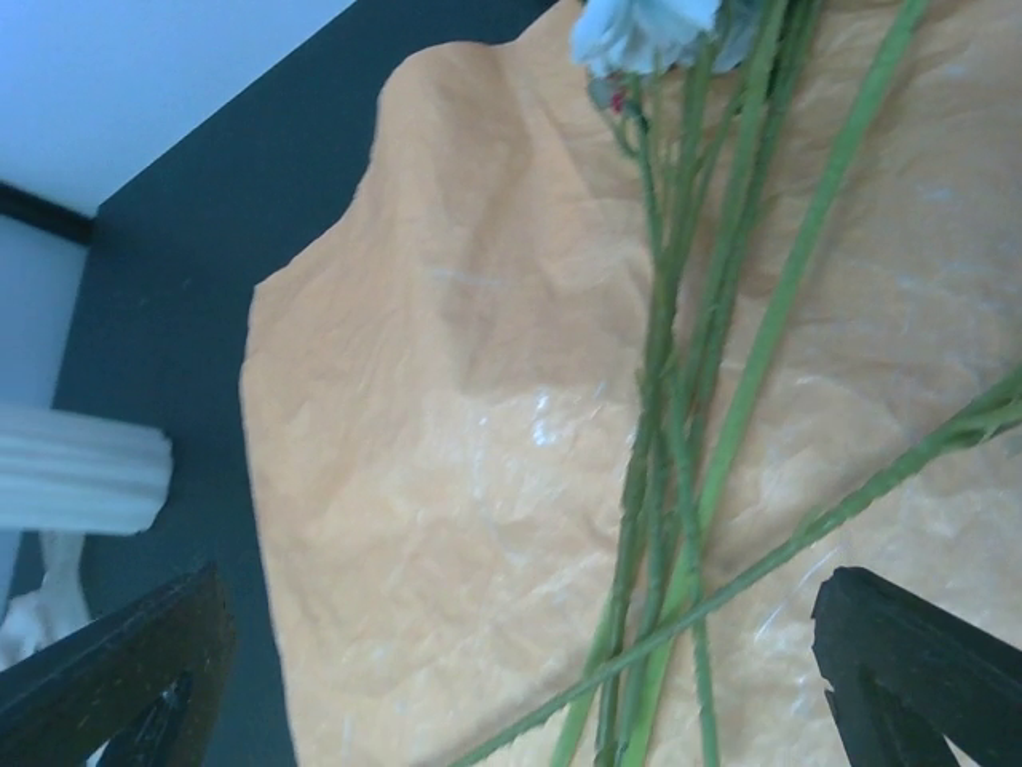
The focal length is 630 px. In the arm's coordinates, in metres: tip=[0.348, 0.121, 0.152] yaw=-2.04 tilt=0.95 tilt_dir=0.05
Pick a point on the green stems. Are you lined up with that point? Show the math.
Green stems: pixel (671, 401)
Spot straight below the gripper: (768, 601)
Offset right in the image ≈ -0.021 m
Offset up in the image ≈ 0.069 m
Image right, in the arm's axes = (cos(yaw), sin(yaw)) = (cos(-2.04), sin(-2.04)) = (-0.452, -0.892)
Image up, in the arm's axes = (-sin(yaw), cos(yaw)) = (0.892, -0.452)
Move = offset right · image right + offset up · image up = -0.021 · (-0.452, -0.892) + 0.069 · (0.892, -0.452) = (0.071, -0.012) m
New position = tip + move = (0.348, 0.121) + (0.071, -0.012) = (0.419, 0.109) m
Distance to move = √(0.071² + (-0.012)²) = 0.072 m
Lined up (within 0.02 m)? 0.072 ≥ 0.02, so no
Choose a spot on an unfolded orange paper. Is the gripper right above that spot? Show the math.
Unfolded orange paper: pixel (449, 449)
Spot straight below the gripper: (768, 601)
Offset right in the image ≈ -0.130 m
Offset up in the image ≈ 0.065 m
Image right, in the arm's axes = (cos(yaw), sin(yaw)) = (cos(-2.04), sin(-2.04)) = (-0.452, -0.892)
Image up, in the arm's axes = (-sin(yaw), cos(yaw)) = (0.892, -0.452)
Move = offset right · image right + offset up · image up = -0.130 · (-0.452, -0.892) + 0.065 · (0.892, -0.452) = (0.117, 0.087) m
New position = tip + move = (0.348, 0.121) + (0.117, 0.087) = (0.465, 0.208) m
Distance to move = √(0.117² + 0.087²) = 0.146 m
Lined up (within 0.02 m)? 0.146 ≥ 0.02, so no
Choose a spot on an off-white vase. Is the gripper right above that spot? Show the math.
Off-white vase: pixel (80, 470)
Spot straight below the gripper: (768, 601)
Offset right in the image ≈ -0.426 m
Offset up in the image ≈ 0.082 m
Image right, in the arm's axes = (cos(yaw), sin(yaw)) = (cos(-2.04), sin(-2.04)) = (-0.452, -0.892)
Image up, in the arm's axes = (-sin(yaw), cos(yaw)) = (0.892, -0.452)
Move = offset right · image right + offset up · image up = -0.426 · (-0.452, -0.892) + 0.082 · (0.892, -0.452) = (0.266, 0.343) m
New position = tip + move = (0.348, 0.121) + (0.266, 0.343) = (0.614, 0.464) m
Distance to move = √(0.266² + 0.343²) = 0.434 m
Lined up (within 0.02 m)? 0.434 ≥ 0.02, so no
